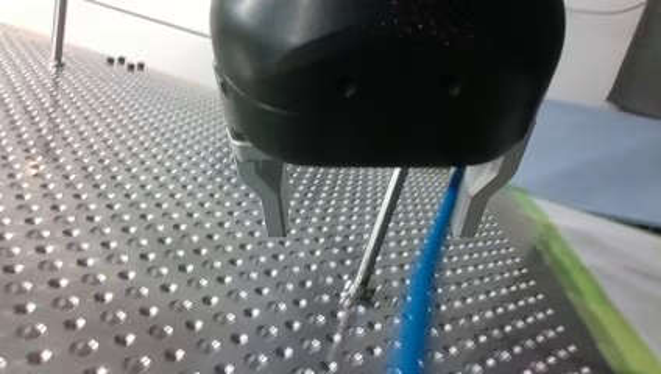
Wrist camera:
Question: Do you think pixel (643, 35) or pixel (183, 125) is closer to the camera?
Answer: pixel (183, 125)

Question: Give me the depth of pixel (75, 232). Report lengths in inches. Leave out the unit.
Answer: 9.5

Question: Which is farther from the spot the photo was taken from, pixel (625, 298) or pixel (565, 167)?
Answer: pixel (565, 167)

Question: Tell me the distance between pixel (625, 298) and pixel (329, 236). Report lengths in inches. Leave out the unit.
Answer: 10.2

